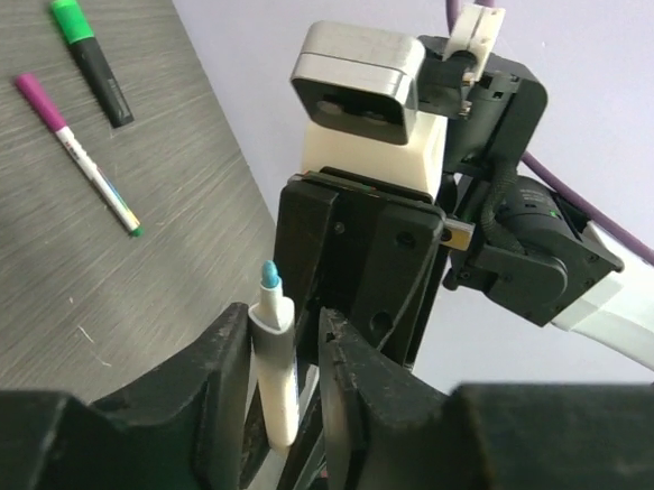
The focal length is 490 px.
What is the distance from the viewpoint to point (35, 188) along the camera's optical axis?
1.017ft

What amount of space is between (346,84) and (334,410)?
0.357 feet

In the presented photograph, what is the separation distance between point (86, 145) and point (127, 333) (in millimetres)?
152

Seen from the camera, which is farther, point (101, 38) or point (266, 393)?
point (101, 38)

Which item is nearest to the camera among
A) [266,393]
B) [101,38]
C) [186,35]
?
[266,393]

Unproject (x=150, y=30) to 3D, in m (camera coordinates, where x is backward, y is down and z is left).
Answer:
(-0.509, -0.230, 0.189)

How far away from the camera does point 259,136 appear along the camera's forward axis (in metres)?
0.655

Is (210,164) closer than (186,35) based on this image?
Yes

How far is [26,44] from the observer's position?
1.107 feet

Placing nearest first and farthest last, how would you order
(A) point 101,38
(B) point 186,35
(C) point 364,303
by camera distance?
(C) point 364,303, (A) point 101,38, (B) point 186,35

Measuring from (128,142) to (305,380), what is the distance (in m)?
0.304

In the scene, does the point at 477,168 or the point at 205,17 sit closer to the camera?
the point at 477,168

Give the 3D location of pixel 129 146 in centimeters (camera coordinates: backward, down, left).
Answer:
(-42.0, -8.8, 17.6)

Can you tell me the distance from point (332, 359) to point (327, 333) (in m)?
0.014

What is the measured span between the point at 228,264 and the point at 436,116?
0.376m

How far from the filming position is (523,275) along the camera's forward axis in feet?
0.872

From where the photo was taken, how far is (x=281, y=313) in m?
0.132

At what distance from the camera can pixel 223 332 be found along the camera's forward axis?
0.368 feet

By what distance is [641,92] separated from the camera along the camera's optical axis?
1.914ft

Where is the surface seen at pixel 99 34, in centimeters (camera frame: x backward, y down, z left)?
(-42.2, -19.0, 20.5)

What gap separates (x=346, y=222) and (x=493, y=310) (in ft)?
1.971

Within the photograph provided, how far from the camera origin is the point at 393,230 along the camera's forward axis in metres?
0.182

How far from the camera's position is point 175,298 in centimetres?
42.1
